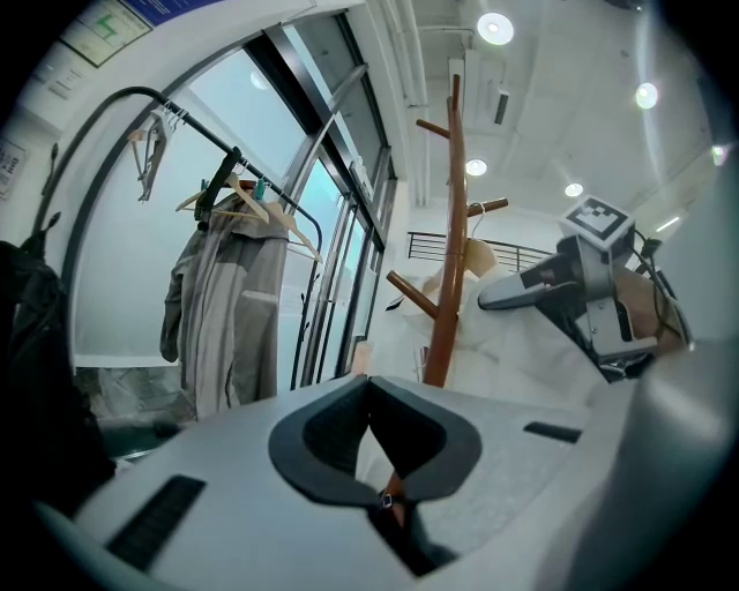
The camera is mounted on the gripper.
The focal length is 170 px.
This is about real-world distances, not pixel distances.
point-to-point distance pixel (402, 234)–pixel (426, 359) - 13.3 feet
pixel (316, 330) depth beyond pixel (320, 242) - 2.5 feet
pixel (426, 359) camera depth - 0.8 feet
nearer to lens (pixel (402, 234) / pixel (365, 261)) - pixel (365, 261)
distance between pixel (316, 330) and pixel (313, 356) - 0.9 feet
pixel (486, 159) distance from viewpoint - 10.7 feet
